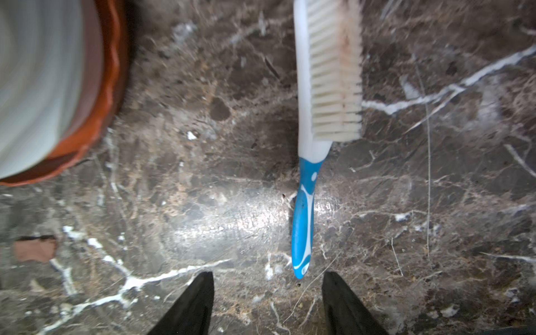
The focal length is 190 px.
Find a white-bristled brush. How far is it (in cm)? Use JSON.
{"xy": [326, 20], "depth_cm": 12.3}
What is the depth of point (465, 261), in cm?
16.6
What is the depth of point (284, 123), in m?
0.148
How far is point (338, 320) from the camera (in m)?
0.076
